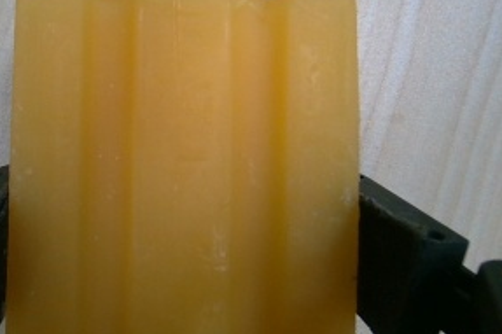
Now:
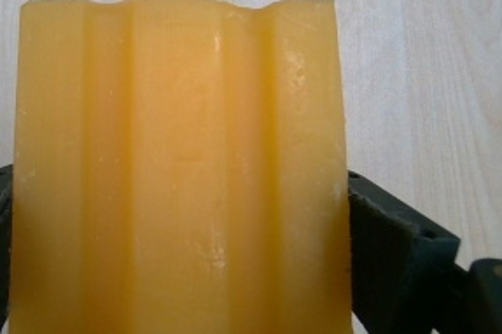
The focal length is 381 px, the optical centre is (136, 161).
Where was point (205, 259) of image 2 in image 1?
moved
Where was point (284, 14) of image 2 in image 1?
moved
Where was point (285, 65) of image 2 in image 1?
moved
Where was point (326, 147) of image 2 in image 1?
moved
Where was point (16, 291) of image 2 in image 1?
moved
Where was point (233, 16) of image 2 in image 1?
moved
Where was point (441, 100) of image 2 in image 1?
out of view
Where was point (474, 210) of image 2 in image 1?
out of view
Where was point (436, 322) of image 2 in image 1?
on the gripper
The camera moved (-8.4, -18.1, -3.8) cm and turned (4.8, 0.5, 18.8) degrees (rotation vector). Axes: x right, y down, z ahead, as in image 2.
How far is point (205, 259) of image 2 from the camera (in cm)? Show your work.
Same point in image 1: it moved, so can't triangulate
Estimated depth ≈ 7.0 cm
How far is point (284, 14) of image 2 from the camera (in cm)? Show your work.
Same point in image 1: it moved, so can't triangulate
Estimated depth ≈ 7.5 cm
